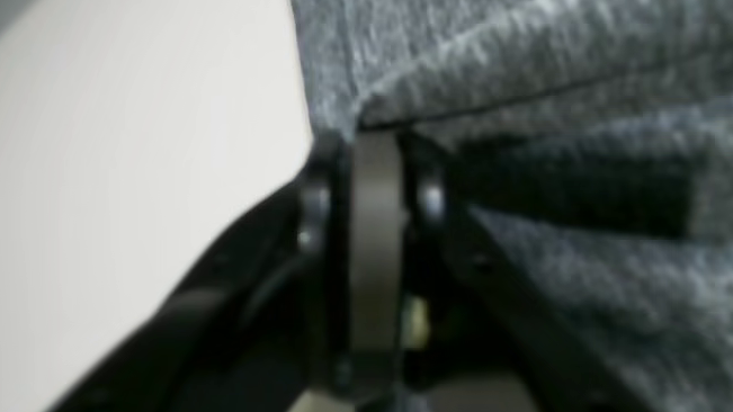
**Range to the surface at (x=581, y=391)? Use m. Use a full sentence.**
Measured from the camera, the surface at (x=581, y=391) is 0.066 m away.

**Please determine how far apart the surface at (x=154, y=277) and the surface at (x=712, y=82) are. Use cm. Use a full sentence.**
The Euclidean distance from the surface at (x=154, y=277) to the surface at (x=712, y=82) measures 17.4 cm.

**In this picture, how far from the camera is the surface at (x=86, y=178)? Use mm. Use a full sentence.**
The surface at (x=86, y=178) sits 254 mm from the camera.

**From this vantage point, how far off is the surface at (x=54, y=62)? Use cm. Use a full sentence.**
The distance between the lens and the surface at (x=54, y=62) is 30.0 cm.

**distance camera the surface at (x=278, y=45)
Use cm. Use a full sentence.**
From the lens, the surface at (x=278, y=45) is about 19.9 cm away.

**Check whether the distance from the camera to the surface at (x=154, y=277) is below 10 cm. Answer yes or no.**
No.

